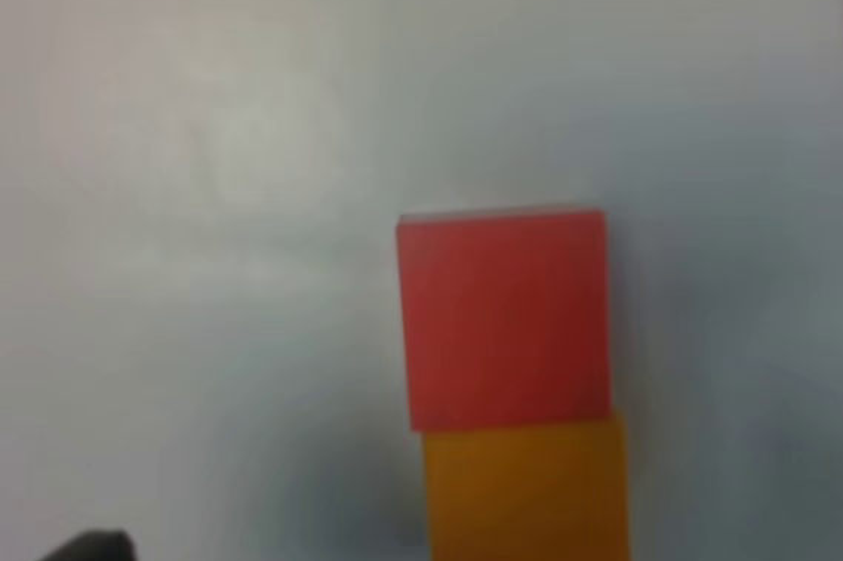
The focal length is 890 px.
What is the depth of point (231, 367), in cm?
20.9
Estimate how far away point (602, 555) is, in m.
0.175
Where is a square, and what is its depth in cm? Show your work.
Pixel: (528, 517)
Endpoints: (428, 528), (626, 512)
Span in pixels = √((626 − 428)² + (528 − 512)²) = 199 px
Real span ≈ 3.9 cm
Depth = focal length × real span / span in pixels = 890 × 3.9 / 199 = 17.4 cm
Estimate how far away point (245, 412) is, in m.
0.211
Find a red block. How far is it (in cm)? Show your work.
Pixel: (505, 310)
Endpoints: (500, 212), (515, 425)
Span in pixels = √((515 − 500)² + (425 − 212)²) = 214 px
Real span ≈ 4.1 cm
Depth = focal length × real span / span in pixels = 890 × 4.1 / 214 = 17.1 cm
